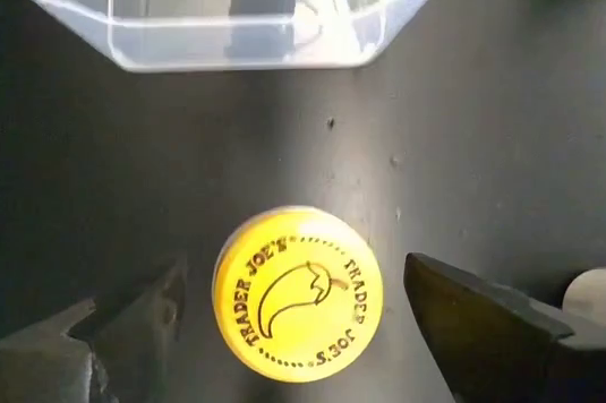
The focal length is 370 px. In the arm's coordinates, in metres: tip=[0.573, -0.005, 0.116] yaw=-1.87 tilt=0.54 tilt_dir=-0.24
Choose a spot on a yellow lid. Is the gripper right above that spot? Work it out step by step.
Yellow lid: pixel (298, 281)
Spot straight below the gripper: (300, 267)
Offset right in the image ≈ -0.001 m
Offset up in the image ≈ -0.003 m
Image right, in the arm's axes = (cos(yaw), sin(yaw)) = (cos(-1.87), sin(-1.87)) = (-0.295, -0.956)
Image up, in the arm's axes = (-sin(yaw), cos(yaw)) = (0.956, -0.295)
Move = offset right × image right + offset up × image up = -0.001 × (-0.295, -0.956) + (-0.003) × (0.956, -0.295) = (-0.003, 0.002) m
New position = tip + move = (0.573, -0.005) + (-0.003, 0.002) = (0.570, -0.003) m
Length of the move = √((-0.003)² + 0.002²) = 0.004 m
Lined up (within 0.02 m)? 0.004 < 0.02, so yes
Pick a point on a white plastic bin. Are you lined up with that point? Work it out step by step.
White plastic bin: pixel (158, 33)
Spot straight below the gripper: (300, 267)
Offset right in the image ≈ -0.062 m
Offset up in the image ≈ 0.106 m
Image right, in the arm's axes = (cos(yaw), sin(yaw)) = (cos(-1.87), sin(-1.87)) = (-0.295, -0.956)
Image up, in the arm's axes = (-sin(yaw), cos(yaw)) = (0.956, -0.295)
Move = offset right × image right + offset up × image up = -0.062 × (-0.295, -0.956) + 0.106 × (0.956, -0.295) = (0.120, 0.028) m
New position = tip + move = (0.573, -0.005) + (0.120, 0.028) = (0.693, 0.023) m
Length of the move = √(0.120² + 0.028²) = 0.123 m
Lined up (within 0.02 m)? 0.123 ≥ 0.02, so no
